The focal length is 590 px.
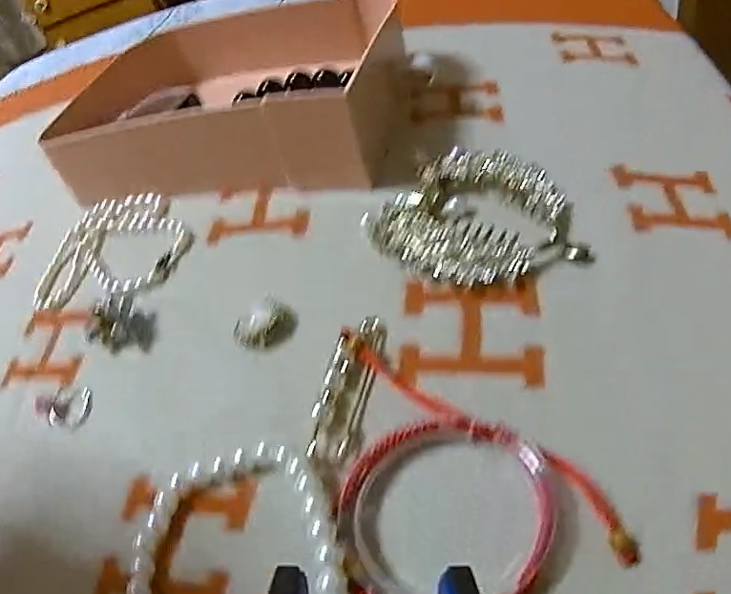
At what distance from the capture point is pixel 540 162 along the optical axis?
0.24m

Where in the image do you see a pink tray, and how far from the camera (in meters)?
(216, 152), 0.248 meters

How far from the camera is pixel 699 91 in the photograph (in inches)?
10.68

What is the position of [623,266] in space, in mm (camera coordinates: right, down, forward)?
(91, -14, 195)

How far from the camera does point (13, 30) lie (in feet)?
3.85

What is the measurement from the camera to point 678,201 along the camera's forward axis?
214 mm

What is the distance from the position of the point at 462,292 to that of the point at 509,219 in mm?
42

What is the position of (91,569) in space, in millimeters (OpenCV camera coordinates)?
(-88, 81, 154)

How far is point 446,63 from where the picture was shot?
0.32m

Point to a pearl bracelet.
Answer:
(235, 548)

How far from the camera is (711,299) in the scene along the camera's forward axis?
17.9 cm

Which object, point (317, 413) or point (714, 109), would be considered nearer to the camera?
point (317, 413)

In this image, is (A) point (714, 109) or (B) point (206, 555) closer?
(B) point (206, 555)

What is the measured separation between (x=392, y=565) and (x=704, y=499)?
90 mm

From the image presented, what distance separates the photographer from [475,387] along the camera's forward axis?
0.568ft

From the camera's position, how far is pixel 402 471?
0.16m

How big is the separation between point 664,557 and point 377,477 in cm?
8.3

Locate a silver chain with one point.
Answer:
(474,219)

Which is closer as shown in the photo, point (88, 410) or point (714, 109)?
point (88, 410)

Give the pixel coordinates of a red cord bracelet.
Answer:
(446, 529)

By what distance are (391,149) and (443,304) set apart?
0.10m
